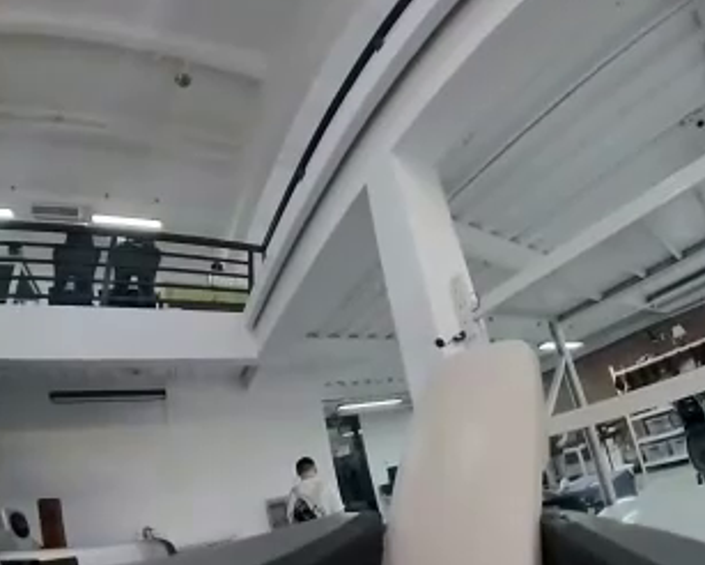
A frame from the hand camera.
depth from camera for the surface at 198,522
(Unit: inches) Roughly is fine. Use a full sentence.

Seen from the camera, the surface at 198,522 lies at a depth of 131 inches.

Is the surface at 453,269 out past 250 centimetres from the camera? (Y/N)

N

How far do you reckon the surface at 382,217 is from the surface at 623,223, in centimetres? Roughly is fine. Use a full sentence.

The distance of the surface at 382,217 from the surface at 623,223 is about 94 centimetres.

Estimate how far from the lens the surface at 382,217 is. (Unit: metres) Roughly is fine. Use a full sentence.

Measured from the camera, the surface at 382,217 is 1.45 metres away.

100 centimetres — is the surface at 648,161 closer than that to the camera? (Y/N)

N

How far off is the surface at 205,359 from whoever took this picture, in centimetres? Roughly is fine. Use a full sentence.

In camera coordinates, the surface at 205,359 has a depth of 315 centimetres.

